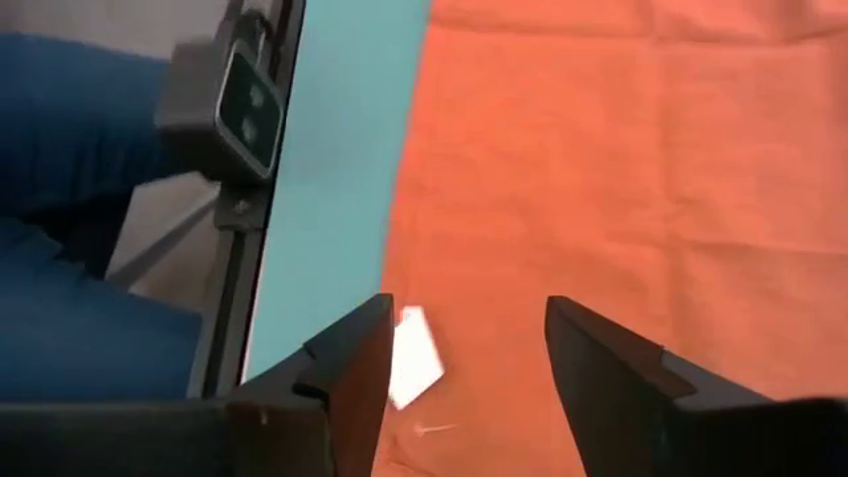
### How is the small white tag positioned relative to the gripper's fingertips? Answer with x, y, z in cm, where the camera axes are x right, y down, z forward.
(-1.6, 3.0, 6.0)

